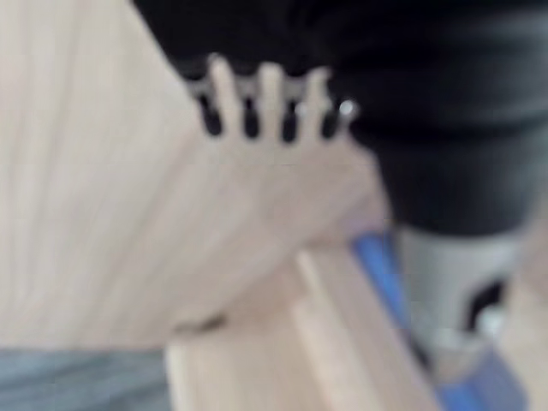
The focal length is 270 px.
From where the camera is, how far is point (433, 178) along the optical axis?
0.195 ft

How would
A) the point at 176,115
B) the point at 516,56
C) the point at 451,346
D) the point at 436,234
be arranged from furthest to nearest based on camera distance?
the point at 176,115 → the point at 451,346 → the point at 436,234 → the point at 516,56

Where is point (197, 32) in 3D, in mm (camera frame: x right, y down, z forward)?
(-22, -51, 72)

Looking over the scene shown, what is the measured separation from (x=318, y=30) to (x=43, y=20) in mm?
199

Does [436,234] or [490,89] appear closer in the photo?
[490,89]

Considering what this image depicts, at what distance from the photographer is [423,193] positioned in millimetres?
63

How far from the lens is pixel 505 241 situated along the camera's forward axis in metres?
0.064

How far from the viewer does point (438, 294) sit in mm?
79

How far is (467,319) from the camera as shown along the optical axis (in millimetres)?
84

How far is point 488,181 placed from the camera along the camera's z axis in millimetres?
56

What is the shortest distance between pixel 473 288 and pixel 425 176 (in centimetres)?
3.9

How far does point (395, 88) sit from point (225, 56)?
54 millimetres

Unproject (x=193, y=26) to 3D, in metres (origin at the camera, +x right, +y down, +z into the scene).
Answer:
(-0.023, -0.052, 0.071)

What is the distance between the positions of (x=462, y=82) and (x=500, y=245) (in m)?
0.041

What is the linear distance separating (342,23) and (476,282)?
0.072 metres

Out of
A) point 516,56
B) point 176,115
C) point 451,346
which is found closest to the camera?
point 516,56

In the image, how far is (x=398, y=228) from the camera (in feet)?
0.249

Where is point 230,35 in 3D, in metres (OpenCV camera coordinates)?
(-0.013, -0.049, 0.071)

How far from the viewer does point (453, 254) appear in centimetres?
6.9

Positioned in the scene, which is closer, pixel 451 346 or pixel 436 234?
pixel 436 234

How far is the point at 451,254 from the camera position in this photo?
0.227 feet

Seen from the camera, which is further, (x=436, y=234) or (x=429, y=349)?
(x=429, y=349)
